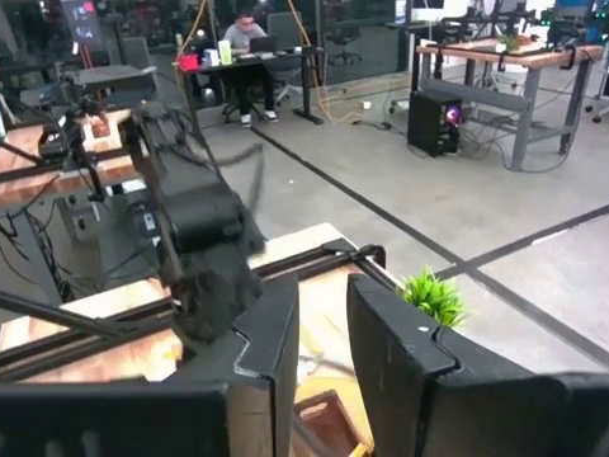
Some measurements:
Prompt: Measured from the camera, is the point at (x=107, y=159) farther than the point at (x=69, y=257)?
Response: No

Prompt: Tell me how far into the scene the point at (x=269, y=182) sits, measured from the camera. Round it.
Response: 11 feet

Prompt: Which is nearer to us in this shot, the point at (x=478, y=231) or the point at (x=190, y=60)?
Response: The point at (x=478, y=231)

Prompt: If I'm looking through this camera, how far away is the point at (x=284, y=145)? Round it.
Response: 14 feet

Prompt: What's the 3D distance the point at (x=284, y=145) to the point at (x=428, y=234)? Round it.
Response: 7 feet

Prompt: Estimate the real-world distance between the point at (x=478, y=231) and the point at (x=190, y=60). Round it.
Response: 10 feet

